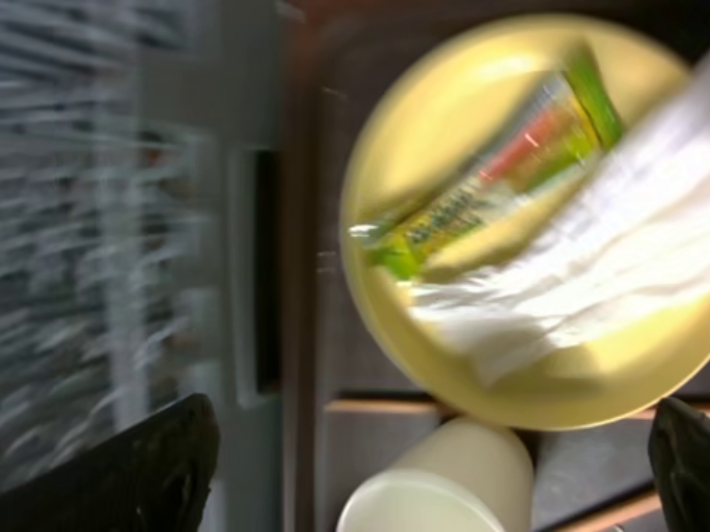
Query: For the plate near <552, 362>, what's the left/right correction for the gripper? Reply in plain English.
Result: Probably 64 mm right.
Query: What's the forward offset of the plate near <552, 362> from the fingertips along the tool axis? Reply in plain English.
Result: Approximately 133 mm.
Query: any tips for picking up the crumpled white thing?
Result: Pinch it gently, it looks thin and floppy.
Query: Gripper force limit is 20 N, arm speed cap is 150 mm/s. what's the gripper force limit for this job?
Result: The gripper force limit is 20 N.
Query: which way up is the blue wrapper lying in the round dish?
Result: It's not blue, it's mostly green and yellow with some red.
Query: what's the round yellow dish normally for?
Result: Holding or serving food.
